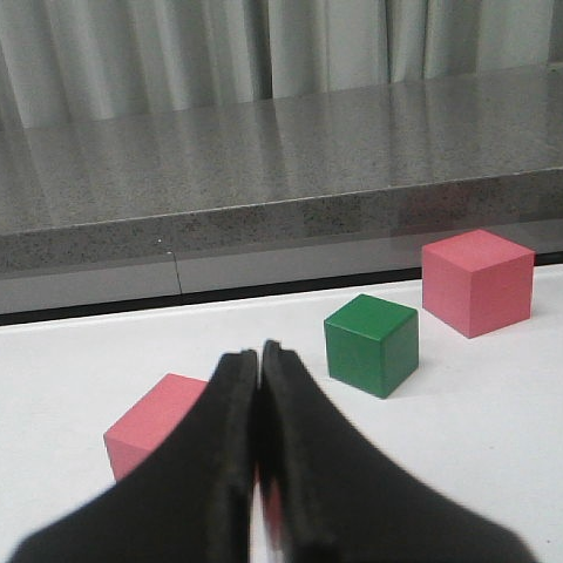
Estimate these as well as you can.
How much lateral travel brings the tool tip in line with the green cube seen at (370, 333)?
Close to 3.2 inches right.
How far is it, along the gripper's heading, from the fingertips to the green cube seen at (370, 333)?
9.9 inches or so.
